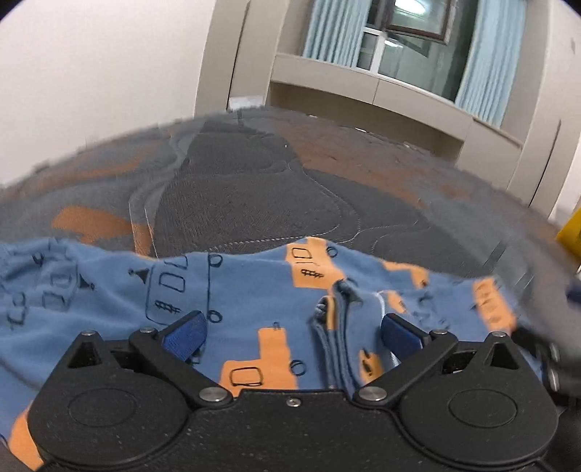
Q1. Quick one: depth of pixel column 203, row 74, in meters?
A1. around 1.575 meters

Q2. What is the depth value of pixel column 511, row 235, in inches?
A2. around 19.7 inches

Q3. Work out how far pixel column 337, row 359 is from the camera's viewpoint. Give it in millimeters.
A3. around 144 millimeters

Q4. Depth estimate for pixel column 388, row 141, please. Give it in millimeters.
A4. around 1072 millimeters

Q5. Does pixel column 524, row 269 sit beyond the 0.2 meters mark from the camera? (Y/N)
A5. Y

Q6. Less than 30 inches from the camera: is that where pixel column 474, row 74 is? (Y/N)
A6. N

